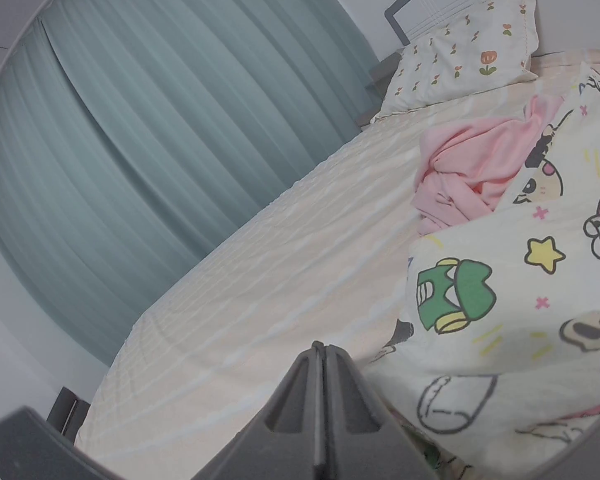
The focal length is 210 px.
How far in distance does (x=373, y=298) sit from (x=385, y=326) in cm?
3.5

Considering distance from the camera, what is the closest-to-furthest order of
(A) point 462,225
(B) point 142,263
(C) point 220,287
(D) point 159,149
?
1. (A) point 462,225
2. (C) point 220,287
3. (D) point 159,149
4. (B) point 142,263

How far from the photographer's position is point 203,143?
3.510 feet

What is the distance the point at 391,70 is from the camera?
892 millimetres

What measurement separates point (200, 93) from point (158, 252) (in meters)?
0.960

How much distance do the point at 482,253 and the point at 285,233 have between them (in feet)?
1.400

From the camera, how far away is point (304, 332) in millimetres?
221

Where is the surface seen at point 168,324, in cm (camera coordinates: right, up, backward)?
(-39.6, -25.1, -56.7)

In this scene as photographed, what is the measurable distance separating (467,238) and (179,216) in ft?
4.465

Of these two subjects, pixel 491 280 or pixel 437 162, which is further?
pixel 437 162

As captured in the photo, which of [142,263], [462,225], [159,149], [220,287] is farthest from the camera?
[142,263]

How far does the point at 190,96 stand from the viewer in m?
0.966

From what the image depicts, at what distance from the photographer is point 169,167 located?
108.3cm

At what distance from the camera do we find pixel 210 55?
89.7 cm

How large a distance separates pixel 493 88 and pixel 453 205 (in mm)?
497

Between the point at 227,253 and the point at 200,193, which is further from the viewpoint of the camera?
the point at 200,193

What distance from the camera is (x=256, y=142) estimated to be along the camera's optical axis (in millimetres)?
1114

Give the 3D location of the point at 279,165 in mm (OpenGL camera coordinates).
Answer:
(-120, 418, -1177)

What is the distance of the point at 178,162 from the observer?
1.083 m

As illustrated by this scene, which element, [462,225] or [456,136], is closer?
[462,225]

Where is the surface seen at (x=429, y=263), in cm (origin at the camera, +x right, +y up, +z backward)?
(7.4, -1.4, -11.0)

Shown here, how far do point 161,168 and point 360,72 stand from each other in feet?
4.339

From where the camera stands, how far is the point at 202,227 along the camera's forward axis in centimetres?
123.5
